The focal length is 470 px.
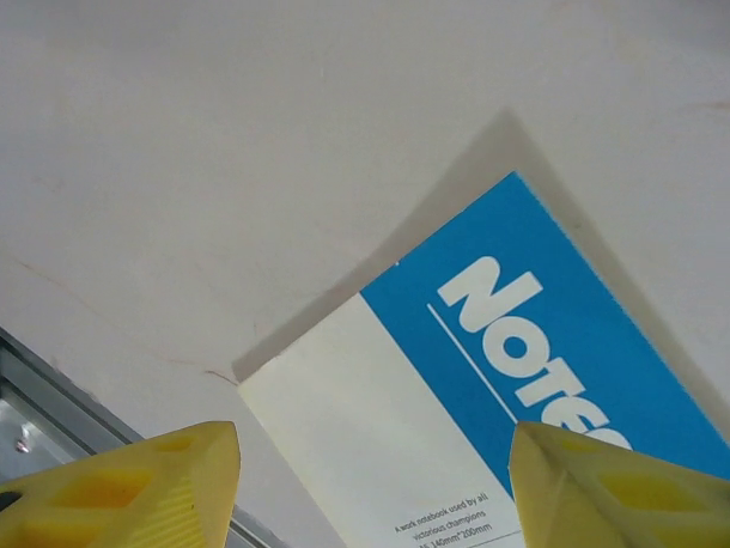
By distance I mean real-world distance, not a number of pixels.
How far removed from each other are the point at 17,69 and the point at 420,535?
0.248 meters

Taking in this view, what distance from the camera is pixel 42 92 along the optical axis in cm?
19.4

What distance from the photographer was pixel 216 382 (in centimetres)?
19.6

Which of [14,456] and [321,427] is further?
[14,456]

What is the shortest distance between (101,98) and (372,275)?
0.422ft

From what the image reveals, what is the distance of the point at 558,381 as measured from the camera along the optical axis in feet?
0.426

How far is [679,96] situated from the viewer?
10.1cm

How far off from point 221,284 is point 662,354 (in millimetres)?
144

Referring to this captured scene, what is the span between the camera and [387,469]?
0.166 meters

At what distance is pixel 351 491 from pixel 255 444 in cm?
4.6

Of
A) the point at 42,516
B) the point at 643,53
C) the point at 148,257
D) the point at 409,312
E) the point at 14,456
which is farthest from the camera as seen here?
the point at 14,456

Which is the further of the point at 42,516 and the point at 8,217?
the point at 8,217

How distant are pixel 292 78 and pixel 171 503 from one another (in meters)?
0.119

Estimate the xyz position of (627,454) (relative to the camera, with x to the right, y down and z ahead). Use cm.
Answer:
(4.3, 2.9, 7.5)

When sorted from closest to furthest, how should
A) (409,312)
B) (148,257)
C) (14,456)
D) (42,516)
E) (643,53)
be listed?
(42,516)
(643,53)
(409,312)
(148,257)
(14,456)

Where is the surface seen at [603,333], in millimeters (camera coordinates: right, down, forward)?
(62, 15, 121)

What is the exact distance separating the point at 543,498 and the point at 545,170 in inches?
3.01

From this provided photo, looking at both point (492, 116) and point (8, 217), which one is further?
point (8, 217)

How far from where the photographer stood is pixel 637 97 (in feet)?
0.344

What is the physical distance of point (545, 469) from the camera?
3.03 inches

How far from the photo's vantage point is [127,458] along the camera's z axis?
0.074 m

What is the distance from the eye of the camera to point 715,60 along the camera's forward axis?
0.097 metres

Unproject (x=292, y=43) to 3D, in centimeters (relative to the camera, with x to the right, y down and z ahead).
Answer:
(-2.1, -6.8, 13.8)
